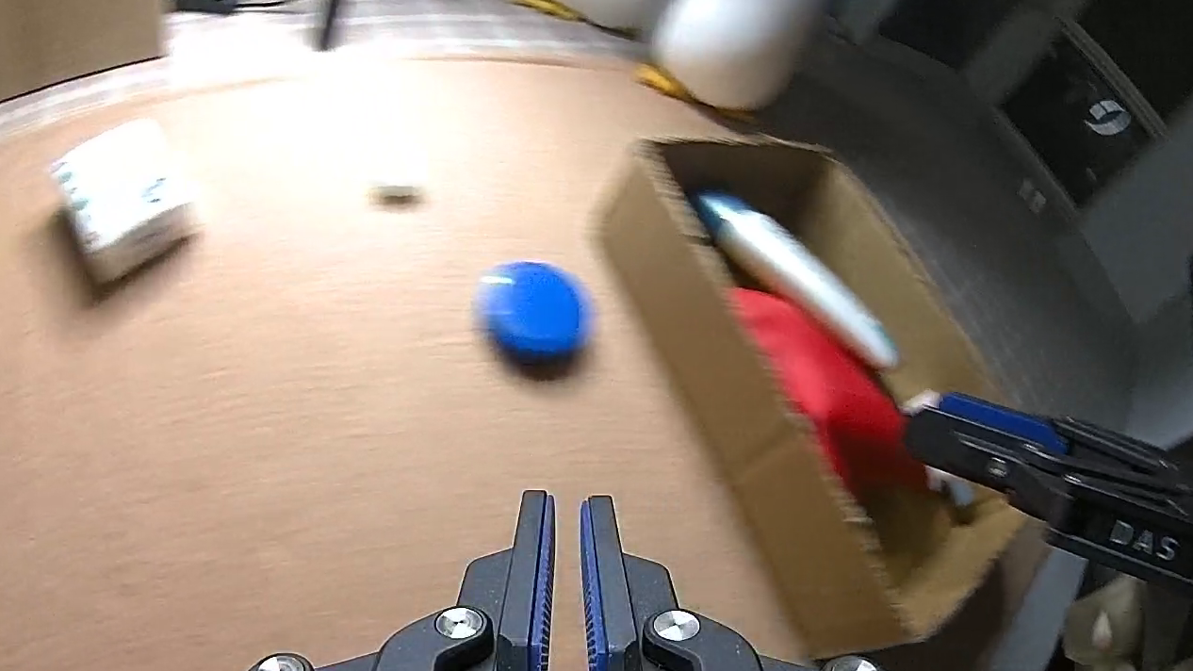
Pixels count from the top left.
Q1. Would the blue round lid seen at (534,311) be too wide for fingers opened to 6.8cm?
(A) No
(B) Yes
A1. A

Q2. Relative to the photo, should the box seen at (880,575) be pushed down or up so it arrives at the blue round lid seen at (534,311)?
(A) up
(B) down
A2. A

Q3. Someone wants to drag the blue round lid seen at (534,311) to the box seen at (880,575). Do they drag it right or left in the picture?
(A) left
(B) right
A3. B

